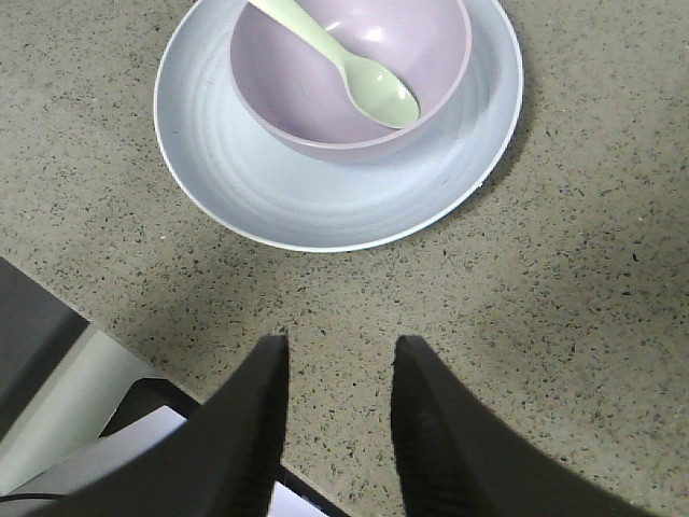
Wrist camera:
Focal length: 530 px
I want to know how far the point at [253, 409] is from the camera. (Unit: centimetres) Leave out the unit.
8.3
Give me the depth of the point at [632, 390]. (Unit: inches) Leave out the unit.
10.1
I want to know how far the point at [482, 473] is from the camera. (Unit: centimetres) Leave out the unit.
6.7
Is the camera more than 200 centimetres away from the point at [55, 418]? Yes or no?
no
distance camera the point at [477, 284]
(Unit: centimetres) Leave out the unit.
28.4
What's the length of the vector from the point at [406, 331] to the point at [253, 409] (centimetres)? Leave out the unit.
20.3
